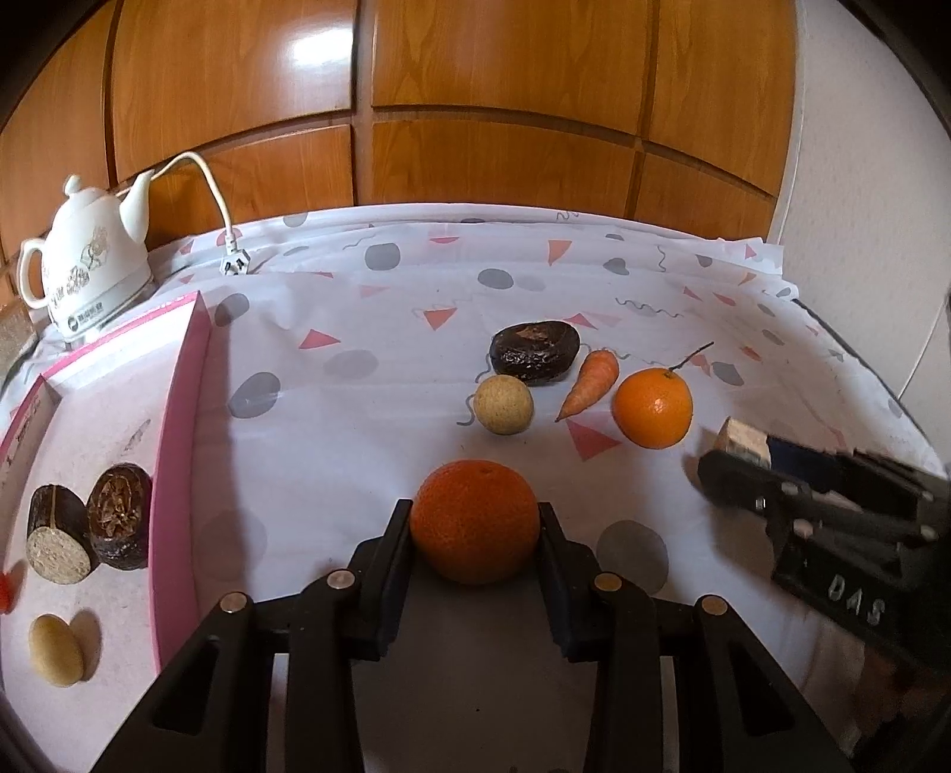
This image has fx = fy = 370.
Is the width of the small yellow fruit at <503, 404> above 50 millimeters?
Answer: No.
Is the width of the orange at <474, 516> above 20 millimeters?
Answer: Yes.
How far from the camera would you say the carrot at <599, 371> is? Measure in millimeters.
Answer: About 179 millimeters from the camera.
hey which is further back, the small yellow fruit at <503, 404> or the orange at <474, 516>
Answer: The small yellow fruit, I'd say.
